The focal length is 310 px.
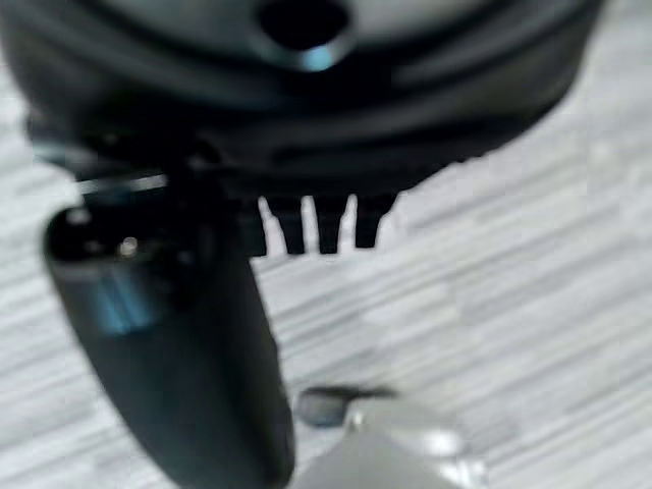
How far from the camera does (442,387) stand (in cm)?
59.9

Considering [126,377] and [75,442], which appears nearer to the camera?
[126,377]

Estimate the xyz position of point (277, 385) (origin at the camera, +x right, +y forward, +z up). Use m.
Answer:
(-0.012, 0.076, -0.032)

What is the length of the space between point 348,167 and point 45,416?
77.2 centimetres

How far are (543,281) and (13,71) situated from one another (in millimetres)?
754

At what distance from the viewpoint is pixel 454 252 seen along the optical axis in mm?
608

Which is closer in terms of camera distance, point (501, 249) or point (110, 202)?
point (110, 202)

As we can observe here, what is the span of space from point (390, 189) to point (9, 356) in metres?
0.79

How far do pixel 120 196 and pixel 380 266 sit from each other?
0.57 metres

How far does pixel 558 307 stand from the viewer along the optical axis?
61.8cm

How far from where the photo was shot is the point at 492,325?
609 millimetres

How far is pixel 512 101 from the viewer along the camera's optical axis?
0.06 m

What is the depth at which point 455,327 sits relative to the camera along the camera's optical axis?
1.980ft

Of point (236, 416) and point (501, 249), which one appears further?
point (501, 249)

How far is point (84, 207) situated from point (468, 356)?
0.67 metres

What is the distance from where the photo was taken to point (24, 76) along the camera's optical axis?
4.5 cm

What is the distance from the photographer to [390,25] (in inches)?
1.87

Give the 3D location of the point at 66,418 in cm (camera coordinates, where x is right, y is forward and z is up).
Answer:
(-46.6, 55.0, -29.4)

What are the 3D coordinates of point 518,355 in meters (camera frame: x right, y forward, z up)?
(0.382, 0.611, -0.198)

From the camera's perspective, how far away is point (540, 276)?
0.62 m

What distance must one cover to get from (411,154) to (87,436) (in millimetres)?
745
